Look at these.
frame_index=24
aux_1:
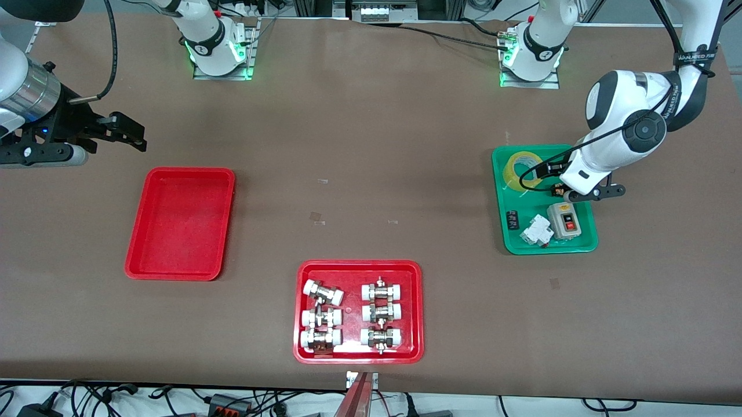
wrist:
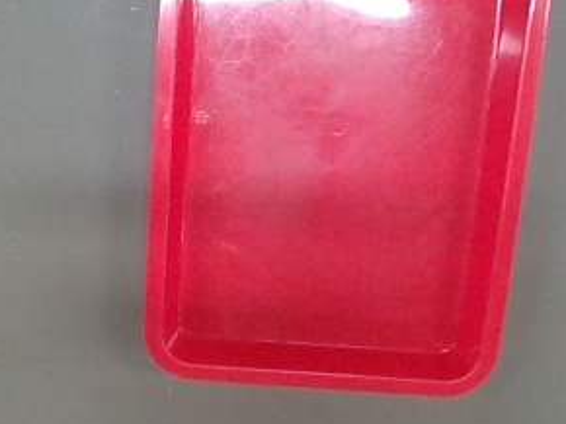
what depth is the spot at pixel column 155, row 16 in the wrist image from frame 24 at approximately 0.540 m
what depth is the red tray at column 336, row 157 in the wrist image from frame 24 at approximately 0.566 m
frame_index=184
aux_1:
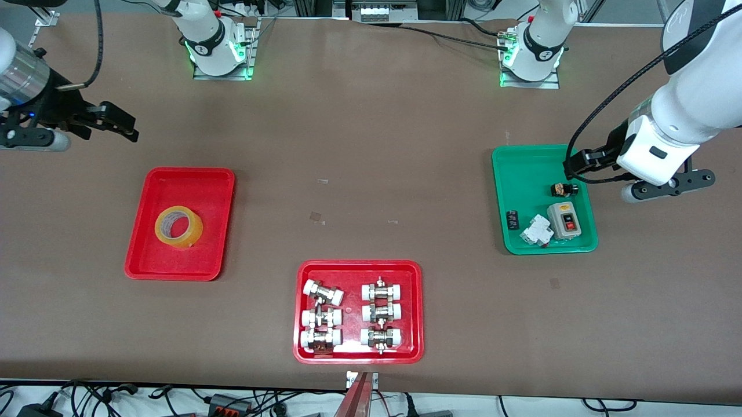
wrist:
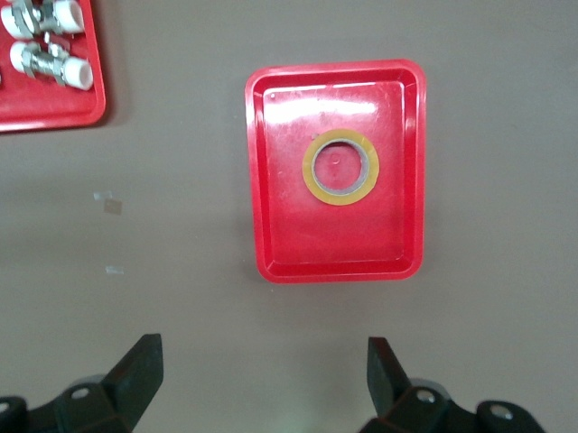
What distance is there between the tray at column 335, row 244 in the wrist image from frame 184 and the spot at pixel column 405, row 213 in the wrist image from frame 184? approximately 0.124 m
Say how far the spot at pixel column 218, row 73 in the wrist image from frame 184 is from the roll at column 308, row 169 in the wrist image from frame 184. approximately 0.204 m
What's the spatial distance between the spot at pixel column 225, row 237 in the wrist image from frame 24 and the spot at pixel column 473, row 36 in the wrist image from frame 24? approximately 0.231 m
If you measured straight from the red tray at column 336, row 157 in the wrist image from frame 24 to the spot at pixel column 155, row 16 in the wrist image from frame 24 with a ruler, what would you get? approximately 0.167 m
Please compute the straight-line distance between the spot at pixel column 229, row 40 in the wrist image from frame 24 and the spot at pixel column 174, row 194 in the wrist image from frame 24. approximately 0.118 m
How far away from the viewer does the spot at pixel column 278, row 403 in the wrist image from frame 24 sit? approximately 0.602 m
